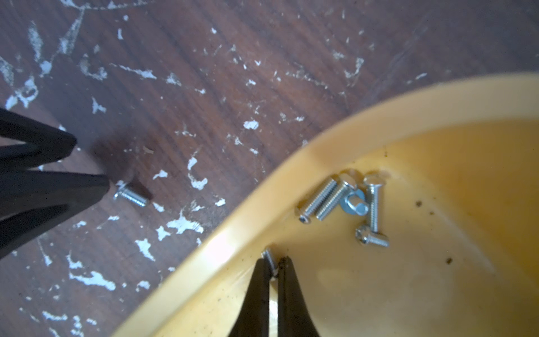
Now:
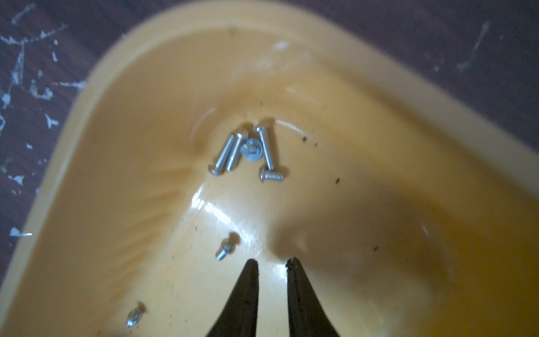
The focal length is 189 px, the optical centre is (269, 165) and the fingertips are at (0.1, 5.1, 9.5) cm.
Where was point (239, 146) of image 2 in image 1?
[340, 195]
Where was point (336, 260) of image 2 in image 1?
out of view
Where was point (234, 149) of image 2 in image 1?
[333, 197]
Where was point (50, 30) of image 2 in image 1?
[121, 3]
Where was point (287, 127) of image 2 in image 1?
[401, 186]
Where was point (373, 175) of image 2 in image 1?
[495, 267]
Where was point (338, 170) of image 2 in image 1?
[454, 249]
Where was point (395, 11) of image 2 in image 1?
out of view
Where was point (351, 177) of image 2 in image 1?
[468, 262]
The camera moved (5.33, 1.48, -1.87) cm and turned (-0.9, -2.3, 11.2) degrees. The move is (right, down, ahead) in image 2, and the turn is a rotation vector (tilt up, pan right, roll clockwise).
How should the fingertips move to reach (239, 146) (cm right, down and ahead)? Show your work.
Match in image 1: (340, 195)
Lens distortion: small
Corrected for the turn = (340, 195) rotated by (0.9, 2.3, -11.2) degrees = (353, 177)
Parallax in x = 353 - 239 = 114 px
Pixels from centre = 353 - 269 = 84 px
Depth = (focal length × move right - pixels from centre × move ahead) / parallax = (189 × 5.33 - 84 × (-1.87)) / 114 = (1007.37 - (-157.08)) / 114 = 1164.45 / 114 = 10.2 cm
Right of the camera = (x - centre x) × depth / focal length = (239 - 269) × 10.2 / 189 = -1.6 cm
Down from the camera = (y - centre y) × depth / focal length = (146 - 165) × 10.2 / 189 = -1.0 cm
From the fingertips = (right, down, depth) - fingertips = (-1.6, -1.0, 10.2) - (0.1, 5.1, 9.5) = (-1.7, -6.1, 0.7) cm
Between the fingers? no
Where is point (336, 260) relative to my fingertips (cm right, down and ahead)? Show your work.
Match in image 1: out of view, so can't triangulate
Depth by eye ≈ 10.6 cm
Right of the camera ≈ 3.8 cm
Down from the camera ≈ 4.9 cm
From the fingertips = (right, down, depth) - fingertips = (3.8, 4.9, 10.6) - (0.1, 5.1, 9.5) = (3.7, -0.2, 1.1) cm
Between the fingers? maybe
